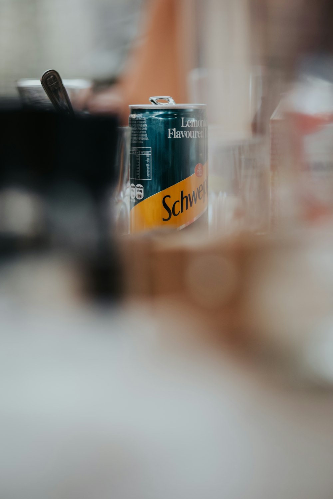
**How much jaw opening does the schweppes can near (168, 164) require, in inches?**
2.0 in

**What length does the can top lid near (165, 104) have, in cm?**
5.2 cm

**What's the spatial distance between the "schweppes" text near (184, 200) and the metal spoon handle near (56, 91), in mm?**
111 mm

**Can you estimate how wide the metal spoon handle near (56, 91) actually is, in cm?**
1.2 cm

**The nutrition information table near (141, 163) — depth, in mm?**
480 mm

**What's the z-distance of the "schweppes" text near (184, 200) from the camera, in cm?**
47.3 cm

